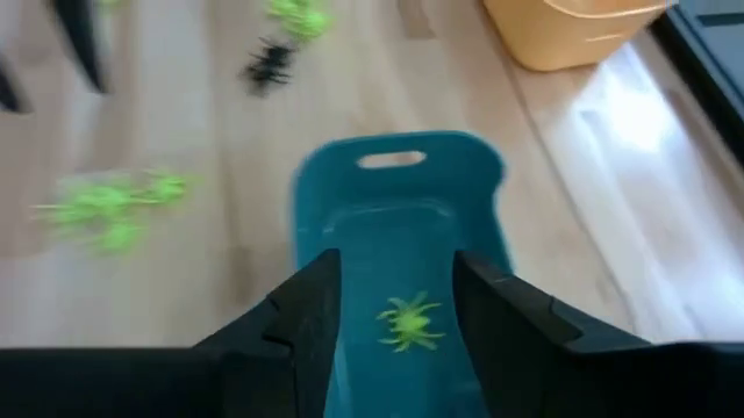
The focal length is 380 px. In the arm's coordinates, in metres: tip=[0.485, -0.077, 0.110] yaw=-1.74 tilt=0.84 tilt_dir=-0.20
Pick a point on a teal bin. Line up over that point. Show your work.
Teal bin: at (399, 214)
Going straight down, the gripper lands at: (383, 329)
Error right in the image ≈ 0.010 m
Error up in the image ≈ 0.065 m
Image right, in the arm's axes = (cos(yaw), sin(yaw)) = (cos(-1.74), sin(-1.74)) = (-0.168, -0.986)
Image up, in the arm's axes = (-sin(yaw), cos(yaw)) = (0.986, -0.168)
Move = error right × image right + error up × image up = 0.010 × (-0.168, -0.986) + 0.065 × (0.986, -0.168) = (0.062, -0.021) m
Goal = tip + move = (0.485, -0.077) + (0.062, -0.021) = (0.547, -0.098) m
Length of the move = √(0.062² + (-0.021)²) = 0.065 m
Lined up before moving (within 0.02 m)? 0.065 ≥ 0.02, so no
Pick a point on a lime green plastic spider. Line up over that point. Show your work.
Lime green plastic spider: at (409, 323)
Going straight down, the gripper lands at: (383, 329)
Error right in the image ≈ 0.015 m
Error up in the image ≈ 0.003 m
Image right, in the arm's axes = (cos(yaw), sin(yaw)) = (cos(-1.74), sin(-1.74)) = (-0.168, -0.986)
Image up, in the arm's axes = (-sin(yaw), cos(yaw)) = (0.986, -0.168)
Move = error right × image right + error up × image up = 0.015 × (-0.168, -0.986) + 0.003 × (0.986, -0.168) = (0.000, -0.015) m
Goal = tip + move = (0.485, -0.077) + (0.000, -0.015) = (0.485, -0.092) m
Length of the move = √(0.000² + (-0.015)²) = 0.015 m
Lined up before moving (within 0.02 m)? 0.015 < 0.02, so yes
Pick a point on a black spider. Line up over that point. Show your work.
Black spider: at (262, 71)
Going straight down, the gripper lands at: (383, 329)
Error right in the image ≈ -0.084 m
Error up in the image ≈ 0.172 m
Image right, in the arm's axes = (cos(yaw), sin(yaw)) = (cos(-1.74), sin(-1.74)) = (-0.168, -0.986)
Image up, in the arm's axes = (-sin(yaw), cos(yaw)) = (0.986, -0.168)
Move = error right × image right + error up × image up = -0.084 × (-0.168, -0.986) + 0.172 × (0.986, -0.168) = (0.184, 0.054) m
Goal = tip + move = (0.485, -0.077) + (0.184, 0.054) = (0.669, -0.023) m
Length of the move = √(0.184² + 0.054²) = 0.192 m
Lined up before moving (within 0.02 m)? 0.192 ≥ 0.02, so no
